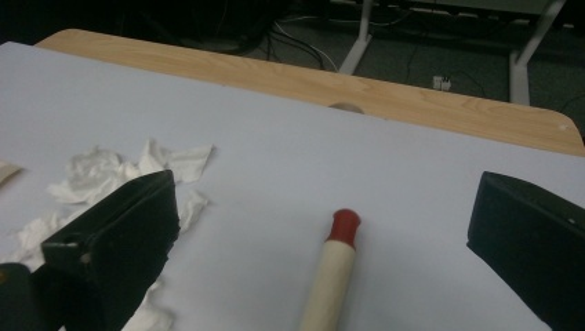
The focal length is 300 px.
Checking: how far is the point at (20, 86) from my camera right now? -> approx. 39.5 centimetres
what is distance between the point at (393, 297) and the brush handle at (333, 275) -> approx. 4.6 centimetres
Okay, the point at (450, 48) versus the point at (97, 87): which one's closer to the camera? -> the point at (97, 87)
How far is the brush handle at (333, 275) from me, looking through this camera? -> approx. 20.0 centimetres
